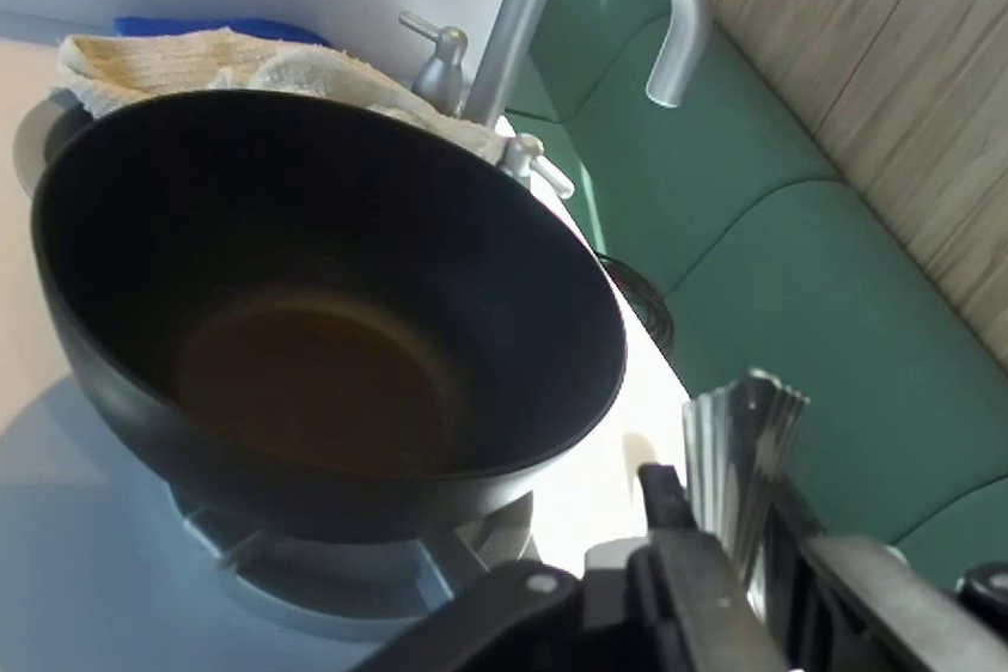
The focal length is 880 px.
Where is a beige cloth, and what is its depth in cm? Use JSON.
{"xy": [118, 69], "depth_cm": 40.9}
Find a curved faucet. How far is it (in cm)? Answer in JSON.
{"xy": [496, 84], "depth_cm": 42.7}
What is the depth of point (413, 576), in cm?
27.7
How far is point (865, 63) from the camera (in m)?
1.793
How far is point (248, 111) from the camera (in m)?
0.290
